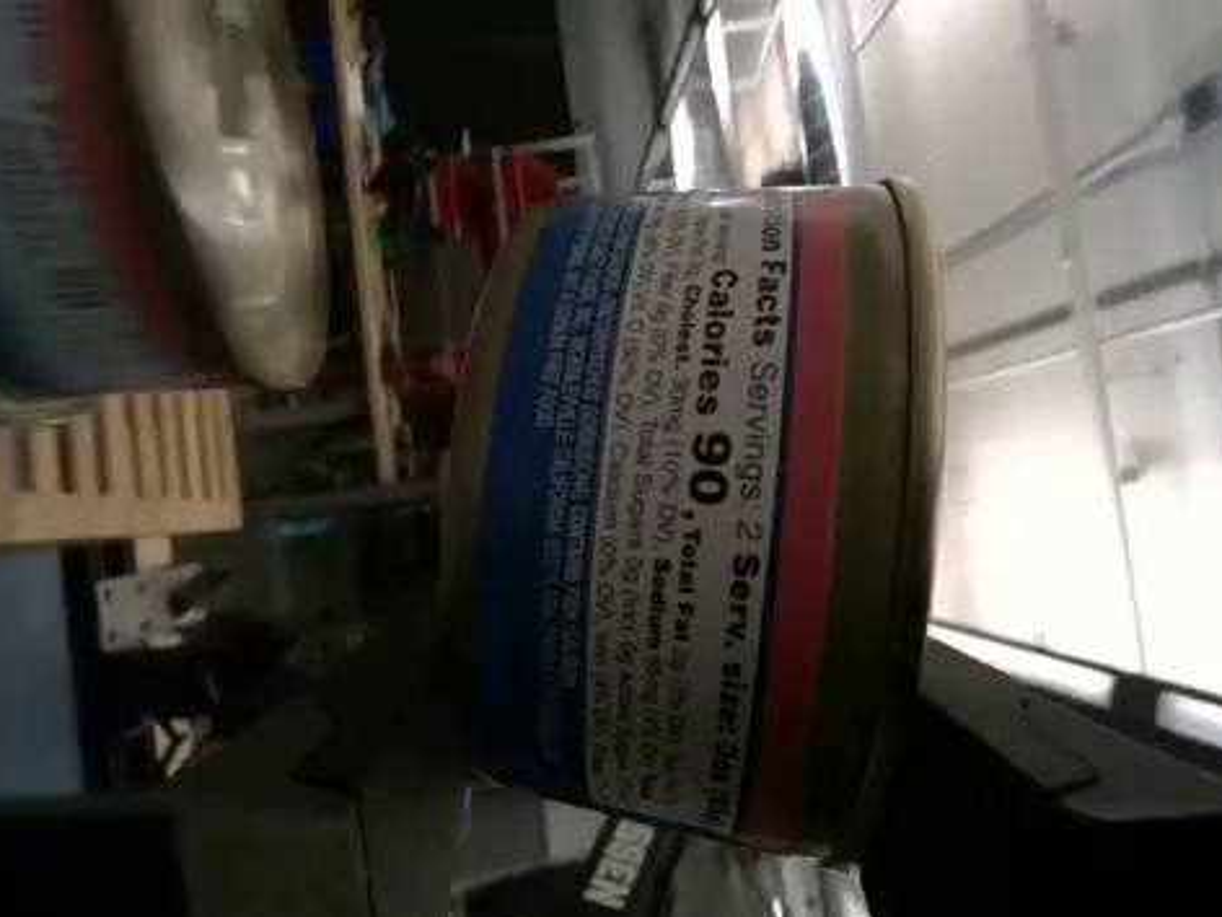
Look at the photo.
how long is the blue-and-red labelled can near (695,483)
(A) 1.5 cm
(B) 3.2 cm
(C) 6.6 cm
(C)

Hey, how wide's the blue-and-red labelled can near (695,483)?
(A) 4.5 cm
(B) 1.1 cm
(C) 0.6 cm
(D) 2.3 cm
(A)

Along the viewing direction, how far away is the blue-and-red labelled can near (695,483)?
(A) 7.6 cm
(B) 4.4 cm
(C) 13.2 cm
(A)

